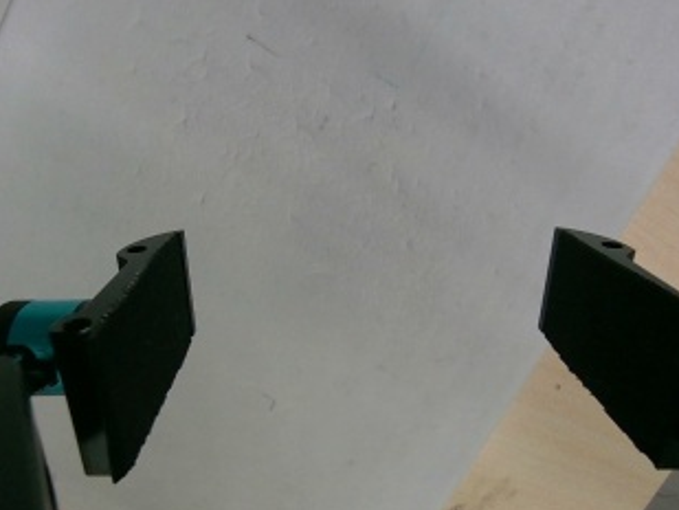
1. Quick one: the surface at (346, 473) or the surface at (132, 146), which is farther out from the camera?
surface at (346, 473)
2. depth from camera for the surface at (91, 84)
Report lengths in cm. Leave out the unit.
18.9
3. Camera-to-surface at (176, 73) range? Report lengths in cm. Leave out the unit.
19.1
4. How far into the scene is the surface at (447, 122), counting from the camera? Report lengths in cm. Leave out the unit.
20.4
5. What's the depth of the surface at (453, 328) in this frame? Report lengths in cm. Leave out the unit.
22.0
